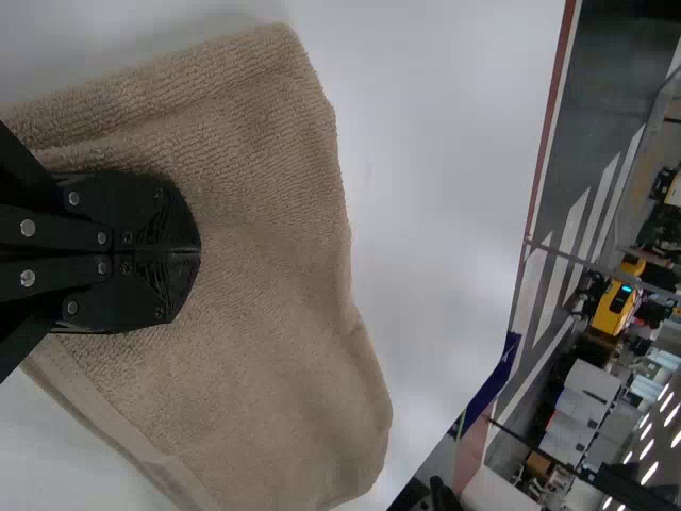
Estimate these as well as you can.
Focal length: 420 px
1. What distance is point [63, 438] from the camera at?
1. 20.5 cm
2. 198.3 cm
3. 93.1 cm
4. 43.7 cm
1. 20.5 cm
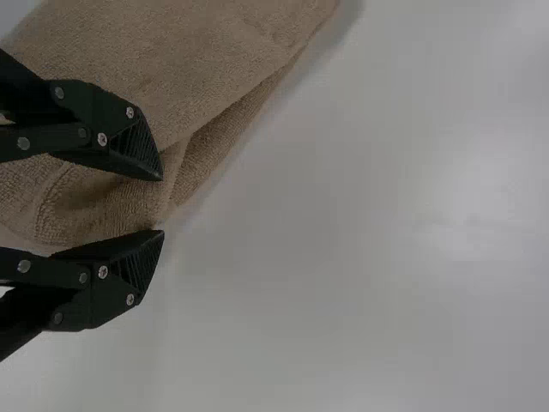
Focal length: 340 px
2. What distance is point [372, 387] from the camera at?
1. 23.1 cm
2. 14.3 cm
1. 23.1 cm
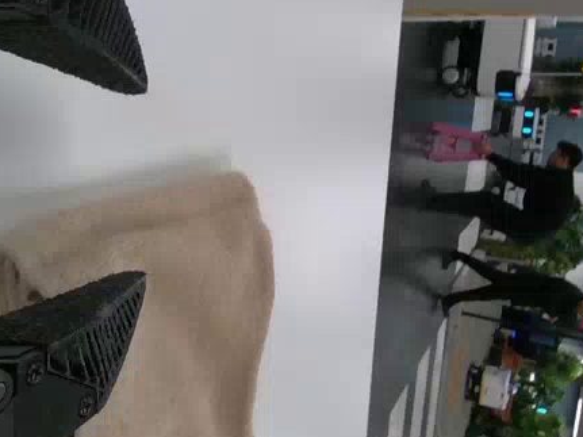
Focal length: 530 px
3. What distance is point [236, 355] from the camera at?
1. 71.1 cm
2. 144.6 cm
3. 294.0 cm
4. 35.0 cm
4. 35.0 cm
